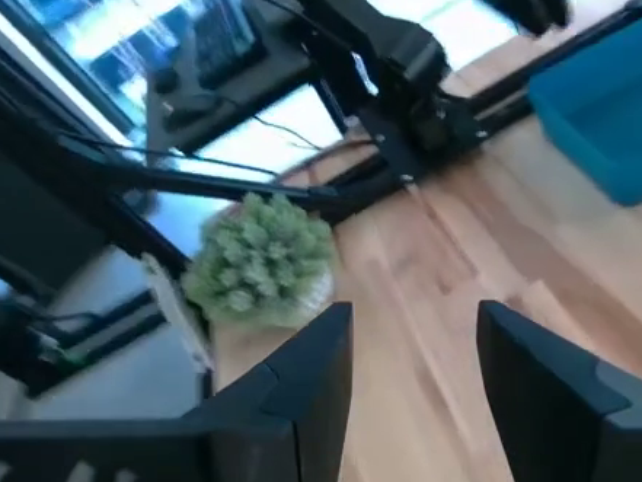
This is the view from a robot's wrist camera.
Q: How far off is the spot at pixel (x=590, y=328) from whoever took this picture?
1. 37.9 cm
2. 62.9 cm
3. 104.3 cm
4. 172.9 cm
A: 1. 37.9 cm
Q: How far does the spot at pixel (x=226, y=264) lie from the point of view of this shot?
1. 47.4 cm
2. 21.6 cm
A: 1. 47.4 cm
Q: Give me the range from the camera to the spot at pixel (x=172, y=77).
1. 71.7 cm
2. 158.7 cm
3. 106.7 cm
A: 3. 106.7 cm
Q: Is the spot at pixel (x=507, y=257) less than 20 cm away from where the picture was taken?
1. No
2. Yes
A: 1. No
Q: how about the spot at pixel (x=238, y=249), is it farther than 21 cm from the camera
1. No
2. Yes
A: 2. Yes
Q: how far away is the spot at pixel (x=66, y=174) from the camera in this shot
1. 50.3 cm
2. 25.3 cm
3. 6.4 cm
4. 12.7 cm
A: 1. 50.3 cm
